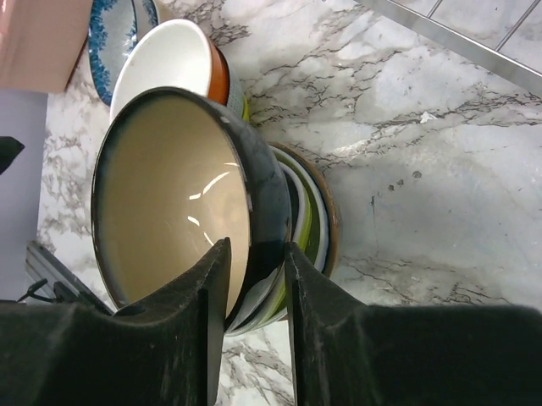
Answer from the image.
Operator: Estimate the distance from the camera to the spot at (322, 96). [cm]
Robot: 26.5 cm.
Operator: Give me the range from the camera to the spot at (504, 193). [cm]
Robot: 18.9 cm.
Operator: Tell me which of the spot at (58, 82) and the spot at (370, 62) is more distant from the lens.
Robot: The spot at (58, 82).
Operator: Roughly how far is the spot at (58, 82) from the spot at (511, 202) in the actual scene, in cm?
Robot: 67.3 cm.
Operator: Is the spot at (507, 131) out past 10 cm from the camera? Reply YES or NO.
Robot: YES.
